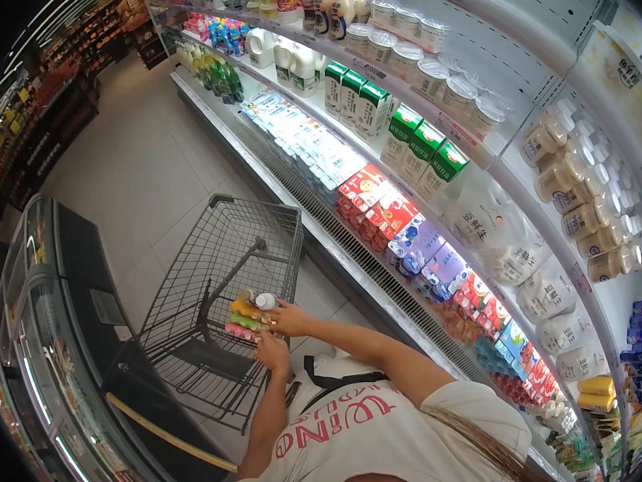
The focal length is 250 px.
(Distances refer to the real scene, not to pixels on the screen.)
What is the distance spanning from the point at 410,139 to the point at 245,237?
2.607 ft

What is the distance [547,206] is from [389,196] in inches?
21.36

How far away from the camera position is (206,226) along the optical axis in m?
0.876

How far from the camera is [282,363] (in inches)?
22.00

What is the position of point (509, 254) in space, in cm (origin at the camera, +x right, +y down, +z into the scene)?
(55.9, 3.8, 57.6)

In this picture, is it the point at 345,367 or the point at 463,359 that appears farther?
the point at 463,359

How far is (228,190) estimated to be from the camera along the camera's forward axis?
1.659 metres

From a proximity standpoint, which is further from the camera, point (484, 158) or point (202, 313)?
point (202, 313)

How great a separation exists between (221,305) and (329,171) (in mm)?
728

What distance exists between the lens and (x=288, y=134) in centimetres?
100.7

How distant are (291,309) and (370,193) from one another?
46.3cm

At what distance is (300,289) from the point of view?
1463 millimetres

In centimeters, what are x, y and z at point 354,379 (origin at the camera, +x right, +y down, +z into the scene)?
(5.9, 26.1, 41.2)

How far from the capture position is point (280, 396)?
47.5 cm

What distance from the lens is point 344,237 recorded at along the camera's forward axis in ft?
3.510

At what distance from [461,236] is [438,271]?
0.490 ft

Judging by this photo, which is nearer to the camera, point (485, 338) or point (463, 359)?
point (485, 338)

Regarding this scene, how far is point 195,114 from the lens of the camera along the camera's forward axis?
1.705m

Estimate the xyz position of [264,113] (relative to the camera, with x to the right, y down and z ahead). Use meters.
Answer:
(-0.302, -0.652, 1.130)

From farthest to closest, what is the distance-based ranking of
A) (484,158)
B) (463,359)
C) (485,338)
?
(463,359)
(485,338)
(484,158)

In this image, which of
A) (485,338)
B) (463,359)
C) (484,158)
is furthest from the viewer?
(463,359)

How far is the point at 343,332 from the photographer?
0.491 m

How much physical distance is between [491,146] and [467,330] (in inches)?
28.15
